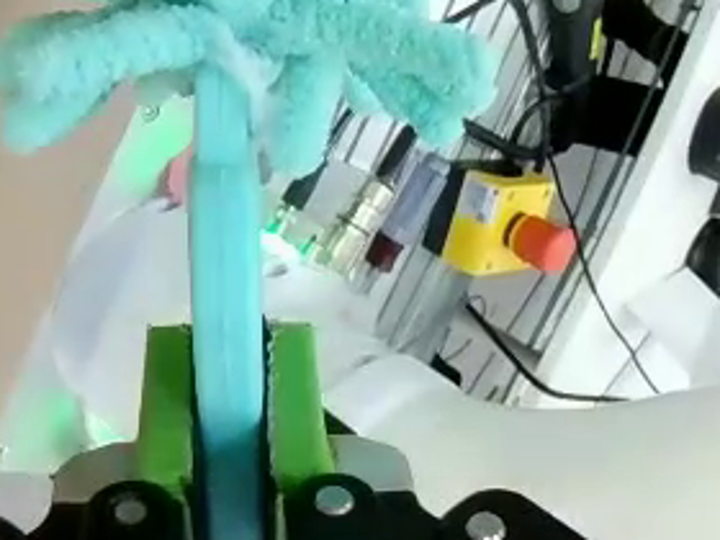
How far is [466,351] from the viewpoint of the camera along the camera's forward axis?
0.79 metres

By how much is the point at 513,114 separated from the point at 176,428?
0.62m

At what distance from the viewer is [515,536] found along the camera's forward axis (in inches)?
4.21

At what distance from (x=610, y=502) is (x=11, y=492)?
36.5 cm

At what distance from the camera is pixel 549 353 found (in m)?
0.74

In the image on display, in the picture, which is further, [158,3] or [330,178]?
[330,178]

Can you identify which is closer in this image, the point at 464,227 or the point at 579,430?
the point at 579,430

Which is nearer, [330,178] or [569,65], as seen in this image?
[330,178]

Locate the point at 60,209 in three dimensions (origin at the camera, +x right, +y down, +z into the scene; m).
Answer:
(-0.098, -0.019, 0.295)

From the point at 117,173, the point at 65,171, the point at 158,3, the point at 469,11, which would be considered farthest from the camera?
the point at 469,11

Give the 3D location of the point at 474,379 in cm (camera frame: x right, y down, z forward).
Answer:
(9.7, 9.3, 78.5)

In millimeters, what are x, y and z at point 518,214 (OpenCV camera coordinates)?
(118, -40, 691)

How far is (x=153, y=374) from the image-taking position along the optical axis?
0.13m

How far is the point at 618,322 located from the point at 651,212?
0.319 ft

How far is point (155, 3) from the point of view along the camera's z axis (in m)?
0.11

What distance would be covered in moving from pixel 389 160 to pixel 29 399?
0.26m

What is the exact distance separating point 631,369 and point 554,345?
0.12 m

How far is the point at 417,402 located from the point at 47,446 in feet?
0.80

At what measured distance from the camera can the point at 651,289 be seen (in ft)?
2.65

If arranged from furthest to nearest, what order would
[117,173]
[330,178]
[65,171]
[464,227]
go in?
1. [464,227]
2. [330,178]
3. [117,173]
4. [65,171]

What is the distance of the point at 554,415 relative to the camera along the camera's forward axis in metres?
0.38

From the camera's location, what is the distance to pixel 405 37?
115 millimetres

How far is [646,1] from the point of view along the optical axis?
0.74 meters
